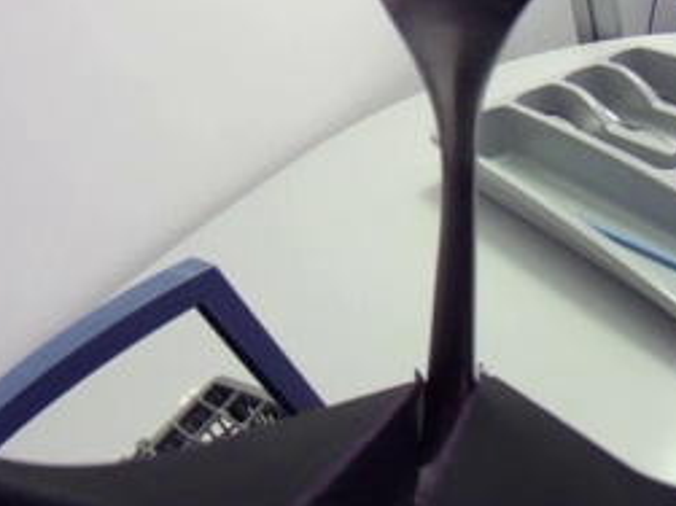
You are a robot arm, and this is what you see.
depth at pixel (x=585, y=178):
19.7 in
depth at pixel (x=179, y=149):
28.9 in
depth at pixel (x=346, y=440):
2.8 in
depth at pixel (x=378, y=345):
17.7 in
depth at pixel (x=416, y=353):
16.8 in
